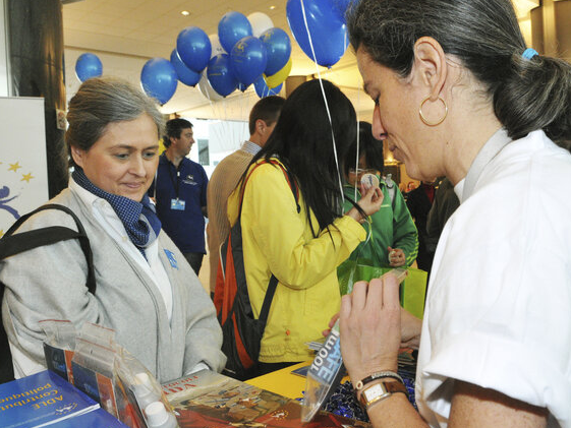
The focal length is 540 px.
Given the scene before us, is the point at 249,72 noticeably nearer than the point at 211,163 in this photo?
Yes

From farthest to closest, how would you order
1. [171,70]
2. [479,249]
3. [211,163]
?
[211,163] → [171,70] → [479,249]

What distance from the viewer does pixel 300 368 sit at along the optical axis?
1.46m

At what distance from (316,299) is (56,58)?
8.69 feet

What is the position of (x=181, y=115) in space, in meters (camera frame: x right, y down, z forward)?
(-3.17, -3.02, 16.62)

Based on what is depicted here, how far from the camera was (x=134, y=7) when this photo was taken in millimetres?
7924

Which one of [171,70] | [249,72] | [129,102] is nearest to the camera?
[129,102]

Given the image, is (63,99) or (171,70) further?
(171,70)

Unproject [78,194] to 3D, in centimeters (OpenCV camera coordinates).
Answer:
(-57, -5, 151)

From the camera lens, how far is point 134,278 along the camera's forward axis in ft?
4.69

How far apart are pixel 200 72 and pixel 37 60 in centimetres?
198

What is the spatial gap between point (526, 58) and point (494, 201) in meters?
0.29

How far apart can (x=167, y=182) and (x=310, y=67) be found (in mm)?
7159

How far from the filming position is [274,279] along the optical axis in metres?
1.86

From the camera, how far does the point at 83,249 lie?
1355 millimetres

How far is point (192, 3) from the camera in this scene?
25.9 ft

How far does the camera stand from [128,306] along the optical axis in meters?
1.40

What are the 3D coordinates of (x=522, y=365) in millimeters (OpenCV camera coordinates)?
(237, 152, 524)

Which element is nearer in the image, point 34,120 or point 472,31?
point 472,31

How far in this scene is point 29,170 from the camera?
284 cm

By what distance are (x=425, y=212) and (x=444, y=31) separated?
13.1 feet

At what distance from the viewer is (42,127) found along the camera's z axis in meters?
2.87

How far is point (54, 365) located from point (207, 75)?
175 inches
